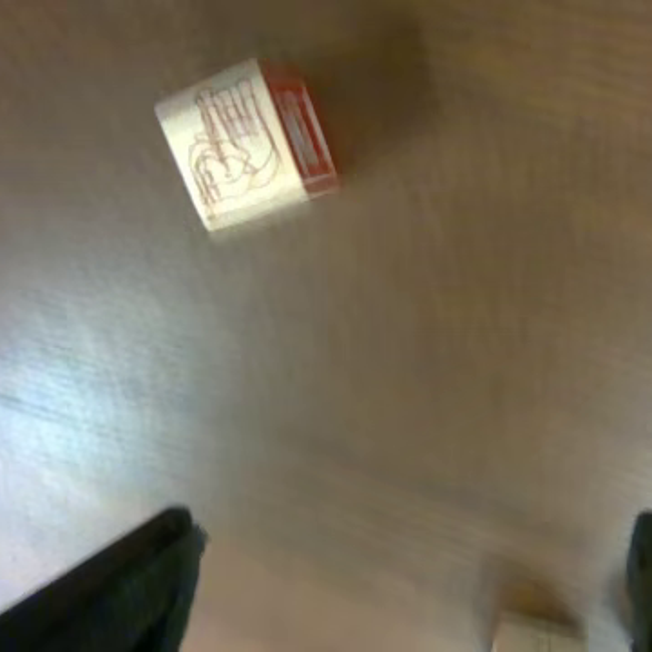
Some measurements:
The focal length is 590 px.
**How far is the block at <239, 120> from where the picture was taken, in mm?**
The depth of the block at <239, 120> is 144 mm.

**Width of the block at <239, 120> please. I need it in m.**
The true width of the block at <239, 120> is 0.038 m.

